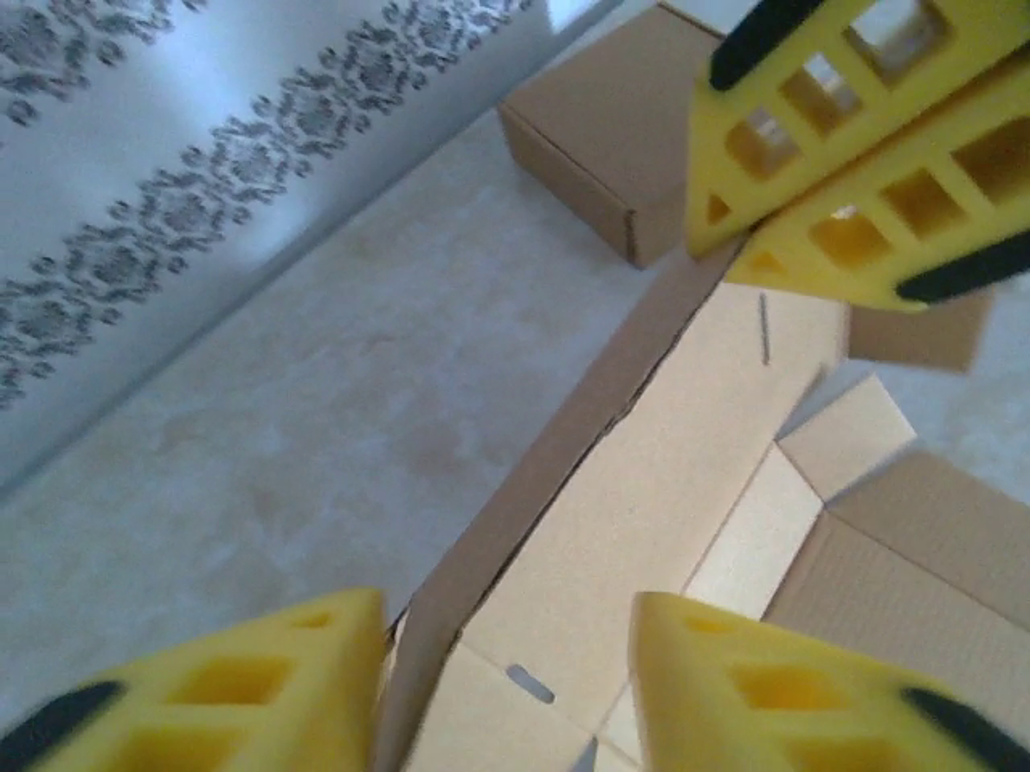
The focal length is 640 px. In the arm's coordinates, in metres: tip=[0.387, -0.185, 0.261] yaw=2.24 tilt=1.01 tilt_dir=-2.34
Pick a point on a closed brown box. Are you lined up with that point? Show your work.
Closed brown box: at (596, 113)
Spot straight below the gripper: (613, 725)
Gap right in the image ≈ 0.021 m, ignoring height (the point only appears left of the landing spot because of the viewpoint)
Gap up in the image ≈ 0.368 m
Image right, in the arm's axes = (cos(yaw), sin(yaw)) = (cos(2.24), sin(2.24)) = (-0.620, 0.784)
Image up, in the arm's axes = (-sin(yaw), cos(yaw)) = (-0.784, -0.620)
Move = gap right × image right + gap up × image up = 0.021 × (-0.620, 0.784) + 0.368 × (-0.784, -0.620) = (-0.302, -0.212) m
Target = tip + move = (0.387, -0.185) + (-0.302, -0.212) = (0.085, -0.397) m
Length of the move = √((-0.302)² + (-0.212)²) = 0.369 m
Lined up (within 0.02 m)? 0.369 ≥ 0.02, so no
